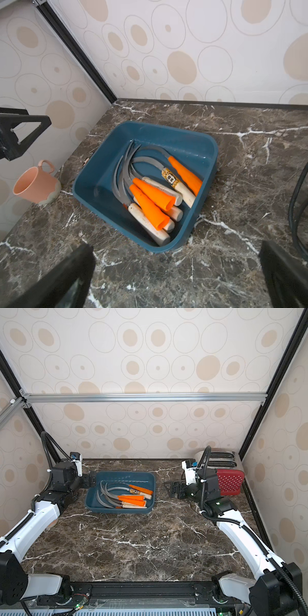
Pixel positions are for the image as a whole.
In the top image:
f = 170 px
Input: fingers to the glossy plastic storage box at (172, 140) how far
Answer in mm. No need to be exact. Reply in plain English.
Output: About 385 mm from the glossy plastic storage box at (172, 140).
